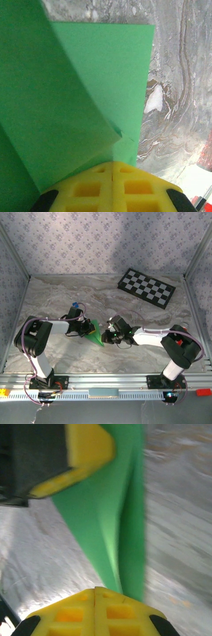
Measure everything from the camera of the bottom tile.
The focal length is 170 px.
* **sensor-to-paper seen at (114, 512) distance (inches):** 5.1
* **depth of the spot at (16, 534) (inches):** 9.6
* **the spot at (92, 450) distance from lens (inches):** 4.1
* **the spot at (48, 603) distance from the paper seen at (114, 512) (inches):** 5.9
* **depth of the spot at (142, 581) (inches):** 4.8
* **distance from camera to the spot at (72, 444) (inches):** 3.7
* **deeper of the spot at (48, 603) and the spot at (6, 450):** spot at (48, 603)
